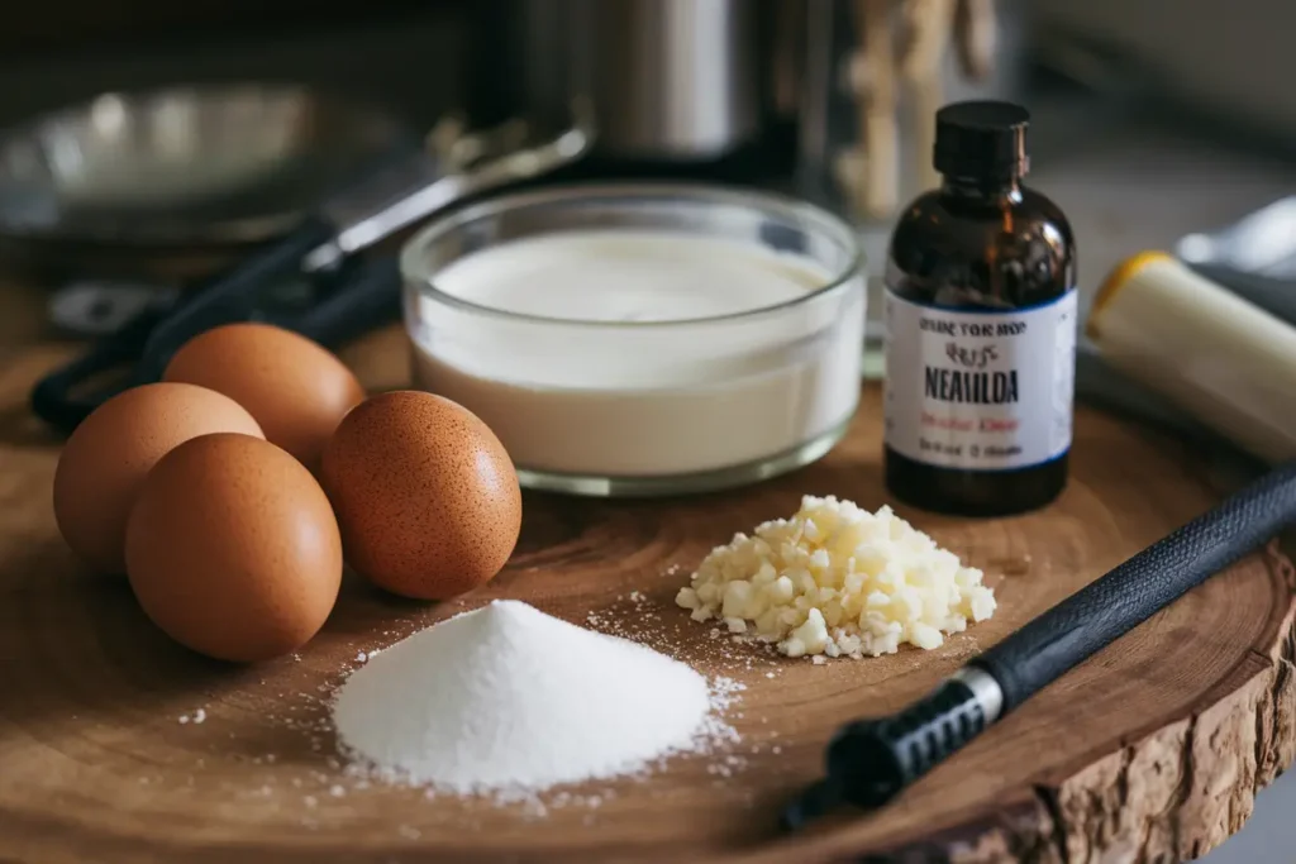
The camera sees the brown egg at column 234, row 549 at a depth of 56.8 cm.
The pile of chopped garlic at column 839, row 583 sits 60.4 cm from the camera.
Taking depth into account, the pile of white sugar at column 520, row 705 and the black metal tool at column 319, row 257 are 26.4 cm apart.
